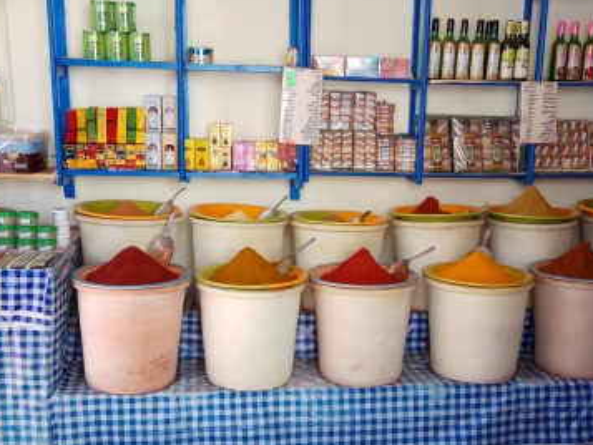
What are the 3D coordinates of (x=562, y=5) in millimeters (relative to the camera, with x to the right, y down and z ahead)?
(1485, -1207, 4355)

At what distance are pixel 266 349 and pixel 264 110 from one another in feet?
5.17

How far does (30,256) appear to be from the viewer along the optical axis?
3233 mm

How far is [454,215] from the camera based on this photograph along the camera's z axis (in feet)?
12.1

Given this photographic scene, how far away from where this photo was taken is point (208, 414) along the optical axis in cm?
312

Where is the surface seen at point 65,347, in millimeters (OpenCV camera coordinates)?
(-1004, 547, 3361)

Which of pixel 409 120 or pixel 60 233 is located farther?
pixel 409 120

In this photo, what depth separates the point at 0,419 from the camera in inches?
121

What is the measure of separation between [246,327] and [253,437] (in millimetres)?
469

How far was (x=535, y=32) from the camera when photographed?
4334 millimetres

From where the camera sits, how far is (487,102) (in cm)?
437

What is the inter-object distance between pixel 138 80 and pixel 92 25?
0.35 metres

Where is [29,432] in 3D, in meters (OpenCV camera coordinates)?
(-1.08, 0.85, 3.11)

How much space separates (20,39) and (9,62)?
13cm

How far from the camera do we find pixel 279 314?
3.10 m

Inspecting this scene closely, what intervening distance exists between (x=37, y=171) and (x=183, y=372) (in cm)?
124

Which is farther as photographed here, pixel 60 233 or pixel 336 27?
pixel 336 27

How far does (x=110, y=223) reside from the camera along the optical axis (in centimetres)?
357

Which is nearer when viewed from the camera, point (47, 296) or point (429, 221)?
point (47, 296)

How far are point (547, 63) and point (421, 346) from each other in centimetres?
180

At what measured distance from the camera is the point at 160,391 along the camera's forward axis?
315cm
